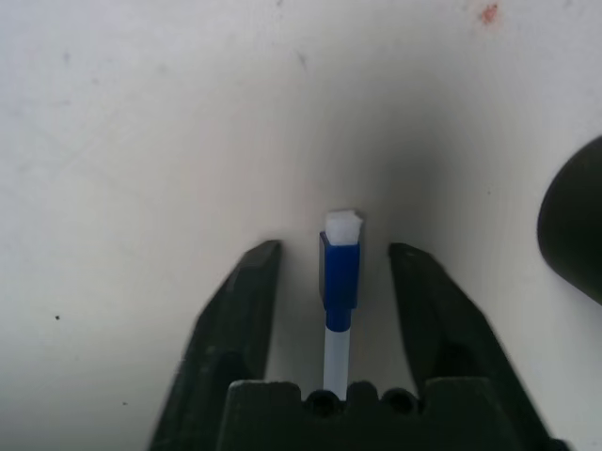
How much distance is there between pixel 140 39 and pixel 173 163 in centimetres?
3.3

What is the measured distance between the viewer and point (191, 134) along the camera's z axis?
0.342 ft

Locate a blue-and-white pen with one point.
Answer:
(339,272)

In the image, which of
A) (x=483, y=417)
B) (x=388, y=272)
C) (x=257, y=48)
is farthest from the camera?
(x=388, y=272)

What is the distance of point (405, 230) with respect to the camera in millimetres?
122

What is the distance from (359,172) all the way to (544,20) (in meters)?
0.067

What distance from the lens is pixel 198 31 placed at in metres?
0.095

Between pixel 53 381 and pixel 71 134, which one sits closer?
pixel 71 134

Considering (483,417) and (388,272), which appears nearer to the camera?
(483,417)

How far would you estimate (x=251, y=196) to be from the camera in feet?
0.369

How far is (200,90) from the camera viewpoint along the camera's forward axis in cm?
10.0

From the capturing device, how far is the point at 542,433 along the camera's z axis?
5.8 cm

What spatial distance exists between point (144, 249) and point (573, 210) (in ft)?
0.440

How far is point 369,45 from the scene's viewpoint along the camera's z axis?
10.1 cm

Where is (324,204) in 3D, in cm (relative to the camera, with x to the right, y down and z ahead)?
(0.9, -0.7, 11.6)

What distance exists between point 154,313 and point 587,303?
0.528 ft

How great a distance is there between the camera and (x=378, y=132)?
11.0cm

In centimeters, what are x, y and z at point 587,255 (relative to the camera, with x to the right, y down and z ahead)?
(8.8, 0.9, 11.0)
